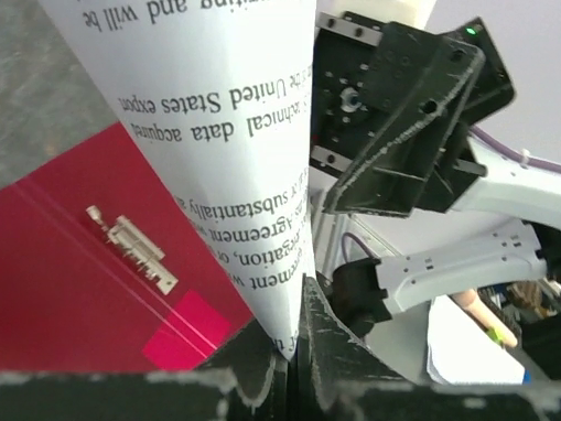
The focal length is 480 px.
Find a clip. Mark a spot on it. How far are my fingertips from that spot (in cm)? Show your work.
Where the fingertips would meet: pixel (294, 281), depth: about 14.9 cm
Clip: pixel (122, 234), depth: about 57.6 cm
Forward = object depth - fingertip depth = 57.6 - 14.9 = 42.7 cm
Right of the fingertips: about -21.3 cm
Down from the fingertips: about -0.4 cm
Distance = sqrt(forward^2 + right^2 + down^2) = sqrt(42.7^2 + (-21.3)^2 + (-0.4)^2) = 47.7 cm
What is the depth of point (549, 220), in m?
0.487
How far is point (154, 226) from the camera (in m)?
0.614
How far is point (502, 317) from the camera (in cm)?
108.0
